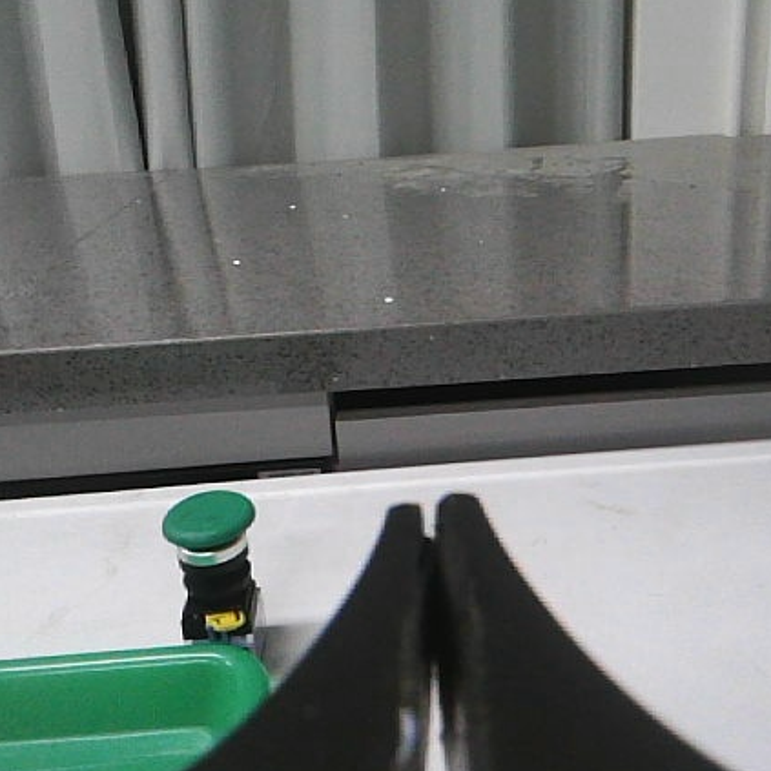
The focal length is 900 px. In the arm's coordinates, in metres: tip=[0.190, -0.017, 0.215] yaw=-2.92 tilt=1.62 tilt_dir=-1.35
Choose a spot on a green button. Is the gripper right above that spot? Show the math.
Green button: at (208, 567)
Where the gripper would land: below the image
Error right in the image ≈ -0.104 m
Error up in the image ≈ 0.224 m
Image right, in the arm's axes = (cos(yaw), sin(yaw)) = (cos(-2.92), sin(-2.92)) = (-0.976, -0.220)
Image up, in the arm's axes = (-sin(yaw), cos(yaw)) = (0.220, -0.976)
Move = error right · image right + error up · image up = -0.104 · (-0.976, -0.220) + 0.224 · (0.220, -0.976) = (0.151, -0.196) m
Goal = tip + move = (0.190, -0.017) + (0.151, -0.196) = (0.341, -0.213) m
Length of the move = √(0.151² + (-0.196)²) = 0.247 m
Lined up (within 0.02 m)? 0.247 ≥ 0.02, so no
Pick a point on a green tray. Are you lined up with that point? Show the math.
Green tray: at (50, 699)
Where the gripper would land: below the image
Error right in the image ≈ -0.170 m
Error up in the image ≈ 0.204 m
Image right, in the arm's axes = (cos(yaw), sin(yaw)) = (cos(-2.92), sin(-2.92)) = (-0.976, -0.220)
Image up, in the arm's axes = (-sin(yaw), cos(yaw)) = (0.220, -0.976)
Move = error right · image right + error up · image up = -0.170 · (-0.976, -0.220) + 0.204 · (0.220, -0.976) = (0.211, -0.162) m
Goal = tip + move = (0.190, -0.017) + (0.211, -0.162) = (0.401, -0.179) m
Length of the move = √(0.211² + (-0.162)²) = 0.266 m
Lined up (within 0.02 m)? 0.266 ≥ 0.02, so no
